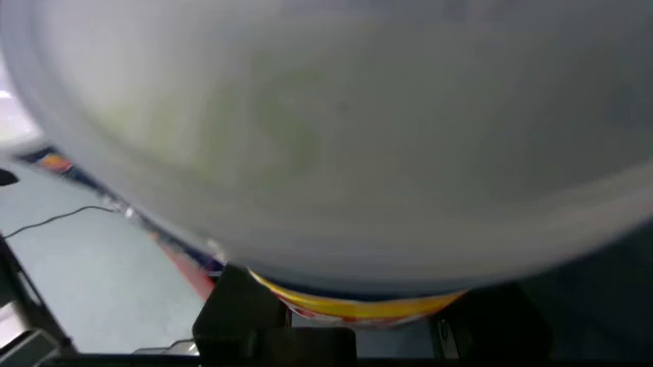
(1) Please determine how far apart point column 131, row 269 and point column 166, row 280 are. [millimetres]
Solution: 169
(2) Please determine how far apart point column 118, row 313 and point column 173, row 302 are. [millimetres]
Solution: 215
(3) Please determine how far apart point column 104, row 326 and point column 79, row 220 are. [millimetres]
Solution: 502
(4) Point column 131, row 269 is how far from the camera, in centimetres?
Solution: 134.8
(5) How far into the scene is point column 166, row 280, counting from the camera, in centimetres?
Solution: 131.2
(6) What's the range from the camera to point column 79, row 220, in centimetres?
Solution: 147.1
